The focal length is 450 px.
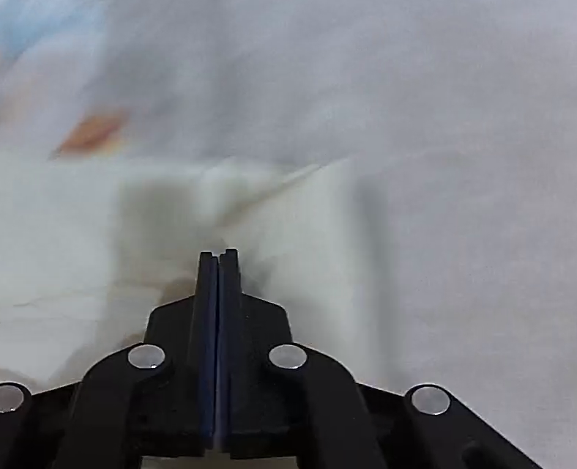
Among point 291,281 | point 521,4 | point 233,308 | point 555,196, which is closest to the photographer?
point 233,308

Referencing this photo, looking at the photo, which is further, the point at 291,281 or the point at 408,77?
the point at 408,77

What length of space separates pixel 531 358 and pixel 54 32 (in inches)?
9.70

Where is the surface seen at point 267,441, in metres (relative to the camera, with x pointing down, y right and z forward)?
(0.035, -0.002, 0.070)

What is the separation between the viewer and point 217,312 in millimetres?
94

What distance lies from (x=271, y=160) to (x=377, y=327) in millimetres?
70

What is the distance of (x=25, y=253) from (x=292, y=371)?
10.2 cm

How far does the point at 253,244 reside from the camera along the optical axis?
0.133 metres

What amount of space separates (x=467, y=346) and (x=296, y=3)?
15.4 cm

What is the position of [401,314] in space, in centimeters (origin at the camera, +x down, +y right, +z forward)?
(2.7, 3.8, 14.8)

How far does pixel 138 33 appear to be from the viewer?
0.179 metres

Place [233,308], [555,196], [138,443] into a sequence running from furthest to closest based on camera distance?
[555,196], [233,308], [138,443]

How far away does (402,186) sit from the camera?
0.531 ft

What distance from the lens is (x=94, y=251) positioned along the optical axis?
13.3 cm

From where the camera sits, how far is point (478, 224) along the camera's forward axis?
0.158 meters

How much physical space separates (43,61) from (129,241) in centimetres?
11.1

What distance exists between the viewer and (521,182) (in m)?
0.161

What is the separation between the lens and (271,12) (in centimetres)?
17.8

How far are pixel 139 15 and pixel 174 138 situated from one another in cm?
6.7

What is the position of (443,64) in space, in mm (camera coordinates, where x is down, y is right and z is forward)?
(-69, 68, 176)

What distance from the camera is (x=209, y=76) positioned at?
173 millimetres

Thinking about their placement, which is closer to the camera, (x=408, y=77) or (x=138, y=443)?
(x=138, y=443)
